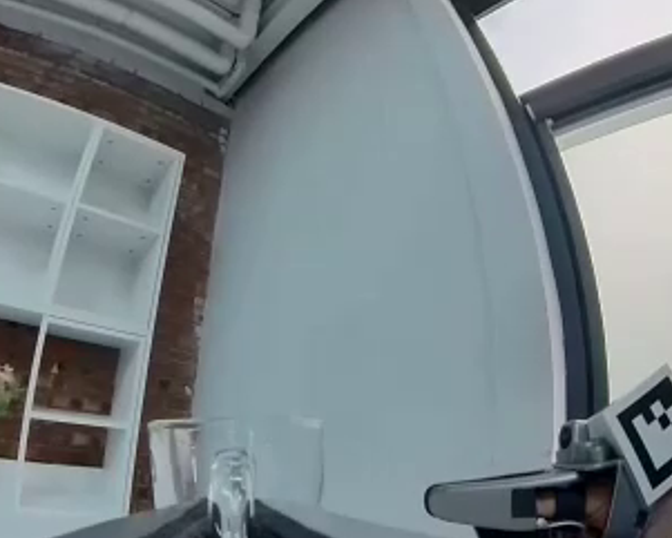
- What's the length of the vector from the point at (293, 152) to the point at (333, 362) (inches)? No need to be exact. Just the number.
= 31
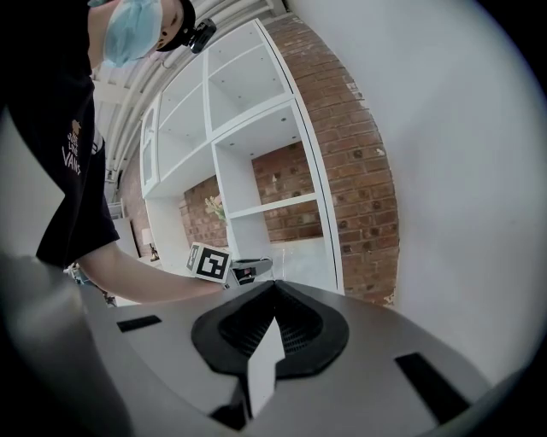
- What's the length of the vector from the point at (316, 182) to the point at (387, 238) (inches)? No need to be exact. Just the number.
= 20
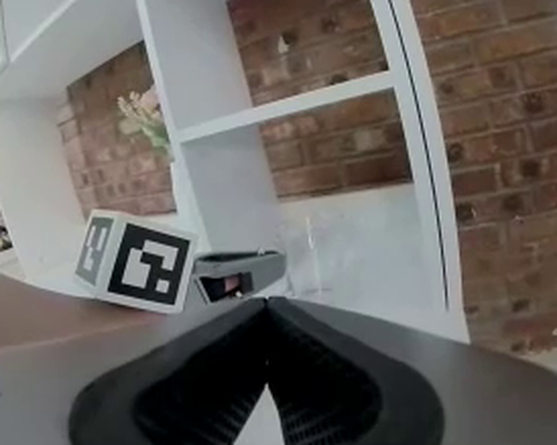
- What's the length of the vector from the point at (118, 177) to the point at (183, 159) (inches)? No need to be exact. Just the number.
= 26
